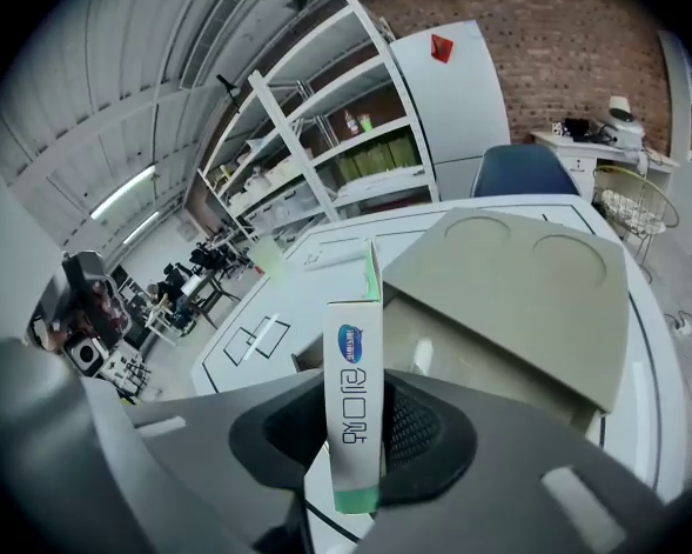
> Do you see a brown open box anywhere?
Yes
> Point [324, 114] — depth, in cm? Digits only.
153.4
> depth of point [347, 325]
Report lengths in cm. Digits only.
6.1
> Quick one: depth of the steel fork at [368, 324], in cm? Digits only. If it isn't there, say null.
null
